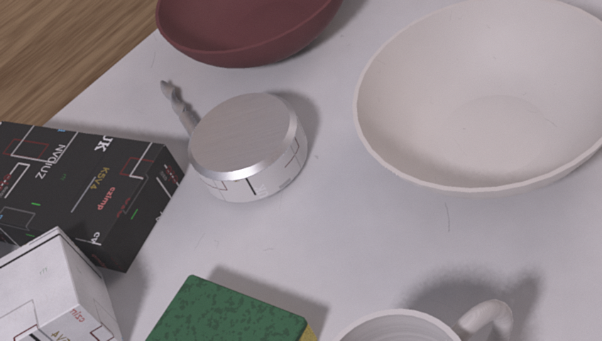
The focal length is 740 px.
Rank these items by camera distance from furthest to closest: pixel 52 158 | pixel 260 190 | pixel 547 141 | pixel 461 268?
pixel 52 158
pixel 260 190
pixel 547 141
pixel 461 268

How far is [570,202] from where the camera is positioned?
45.8 cm

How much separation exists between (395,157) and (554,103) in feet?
0.386

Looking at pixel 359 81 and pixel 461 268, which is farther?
pixel 359 81

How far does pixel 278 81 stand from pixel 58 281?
249mm

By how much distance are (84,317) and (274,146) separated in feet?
0.553

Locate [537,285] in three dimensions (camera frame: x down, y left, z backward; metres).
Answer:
(0.067, -0.138, -0.429)

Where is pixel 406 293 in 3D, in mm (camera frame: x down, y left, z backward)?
(75, -64, -452)

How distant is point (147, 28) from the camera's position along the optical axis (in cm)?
110.7

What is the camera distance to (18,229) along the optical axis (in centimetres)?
54.8

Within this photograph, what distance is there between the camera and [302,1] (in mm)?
667

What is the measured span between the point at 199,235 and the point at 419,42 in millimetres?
211

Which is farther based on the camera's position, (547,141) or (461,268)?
(547,141)

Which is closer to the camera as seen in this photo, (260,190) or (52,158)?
(260,190)

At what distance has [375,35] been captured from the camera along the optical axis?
61.5 centimetres

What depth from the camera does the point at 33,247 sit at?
1.595 feet

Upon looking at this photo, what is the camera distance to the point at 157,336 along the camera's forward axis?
17.82 inches

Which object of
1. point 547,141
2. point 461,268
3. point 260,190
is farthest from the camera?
point 260,190

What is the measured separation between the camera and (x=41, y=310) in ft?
1.473

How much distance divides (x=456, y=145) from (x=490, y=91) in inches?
2.07

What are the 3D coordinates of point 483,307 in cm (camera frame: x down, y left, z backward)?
(6.6, -8.9, -35.8)

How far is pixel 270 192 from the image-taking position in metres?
0.528

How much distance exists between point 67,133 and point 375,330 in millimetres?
334
